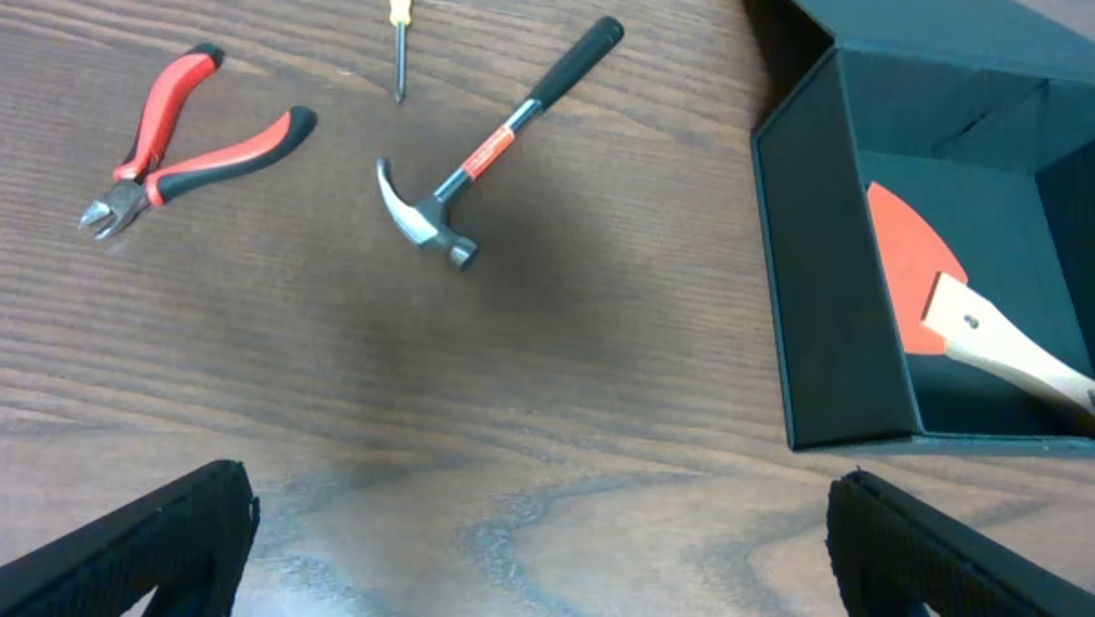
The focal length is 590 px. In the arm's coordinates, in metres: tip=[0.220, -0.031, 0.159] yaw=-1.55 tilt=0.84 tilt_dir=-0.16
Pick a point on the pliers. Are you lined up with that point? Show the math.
Pliers: at (146, 188)
Spot straight below the gripper: (466, 508)
Offset right in the image ≈ -0.151 m
Offset up in the image ≈ 0.133 m
Image right, in the arm's axes = (cos(yaw), sin(yaw)) = (cos(-1.55), sin(-1.55)) = (0.021, -1.000)
Image up, in the arm's axes = (-sin(yaw), cos(yaw)) = (1.000, 0.021)
Move = offset right × image right + offset up × image up = -0.151 × (0.021, -1.000) + 0.133 × (1.000, 0.021) = (0.130, 0.154) m
Target = tip + move = (0.220, -0.031) + (0.130, 0.154) = (0.350, 0.123) m
Length of the move = √(0.130² + 0.154²) = 0.202 m
Lined up (within 0.02 m)? 0.202 ≥ 0.02, so no
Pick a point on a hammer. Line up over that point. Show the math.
Hammer: at (421, 219)
Spot straight below the gripper: (466, 508)
Offset right in the image ≈ -0.029 m
Offset up in the image ≈ 0.129 m
Image right, in the arm's axes = (cos(yaw), sin(yaw)) = (cos(-1.55), sin(-1.55)) = (0.021, -1.000)
Image up, in the arm's axes = (-sin(yaw), cos(yaw)) = (1.000, 0.021)
Move = offset right × image right + offset up × image up = -0.029 × (0.021, -1.000) + 0.129 × (1.000, 0.021) = (0.128, 0.032) m
Target = tip + move = (0.220, -0.031) + (0.128, 0.032) = (0.348, 0.001) m
Length of the move = √(0.128² + 0.032²) = 0.132 m
Lined up already (within 0.02 m)? 0.132 ≥ 0.02, so no
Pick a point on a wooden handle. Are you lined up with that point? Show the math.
Wooden handle: at (966, 319)
Spot straight below the gripper: (466, 508)
Offset right in the image ≈ 0.260 m
Offset up in the image ≈ 0.096 m
Image right, in the arm's axes = (cos(yaw), sin(yaw)) = (cos(-1.55), sin(-1.55)) = (0.021, -1.000)
Image up, in the arm's axes = (-sin(yaw), cos(yaw)) = (1.000, 0.021)
Move = offset right × image right + offset up × image up = 0.260 × (0.021, -1.000) + 0.096 × (1.000, 0.021) = (0.101, -0.258) m
Target = tip + move = (0.220, -0.031) + (0.101, -0.258) = (0.321, -0.289) m
Length of the move = √(0.101² + (-0.258)²) = 0.277 m
Lined up (within 0.02 m)? 0.277 ≥ 0.02, so no
